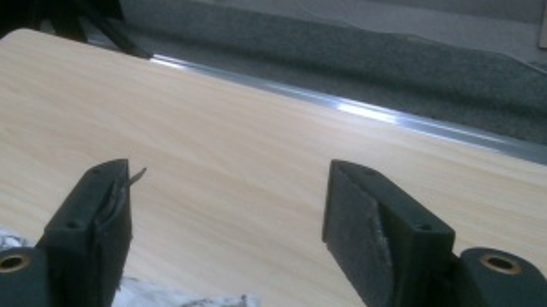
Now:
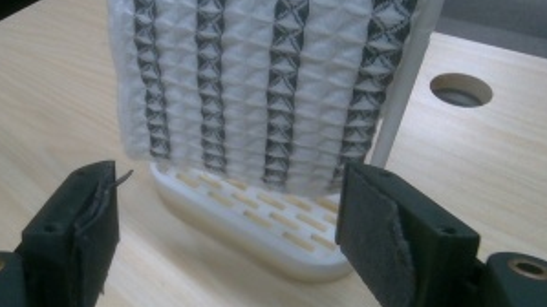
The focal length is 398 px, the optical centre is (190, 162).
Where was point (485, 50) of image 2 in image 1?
[379, 129]
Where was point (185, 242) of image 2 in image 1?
out of view
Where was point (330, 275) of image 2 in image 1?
out of view
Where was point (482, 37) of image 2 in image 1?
[406, 19]
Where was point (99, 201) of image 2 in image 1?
on the gripper
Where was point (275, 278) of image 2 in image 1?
out of view
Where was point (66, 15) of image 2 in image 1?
out of view
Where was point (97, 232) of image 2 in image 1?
on the gripper
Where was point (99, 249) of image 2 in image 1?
on the gripper
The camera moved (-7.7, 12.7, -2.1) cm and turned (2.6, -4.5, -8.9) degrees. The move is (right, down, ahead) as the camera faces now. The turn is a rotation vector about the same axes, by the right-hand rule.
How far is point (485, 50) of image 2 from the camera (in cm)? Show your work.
Same point in image 1: (379, 129)
Lens distortion: small
Corrected for the turn = (379, 129) rotated by (-2.6, 4.5, 8.9) degrees = (420, 179)
Parallax in y = 179 - 50 = 129 px
Pixels from centre = 179 - 162 = 17 px
Depth = (focal length × move down - pixels from centre × move ahead) / parallax = (398 × 12.7 - 17 × (-2.1)) / 129 = (5054.6 - (-35.7)) / 129 = 5090.3 / 129 = 39.5 cm
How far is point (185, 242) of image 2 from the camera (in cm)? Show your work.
Same point in image 1: out of view, so can't triangulate
Estimated depth ≈ 28.7 cm
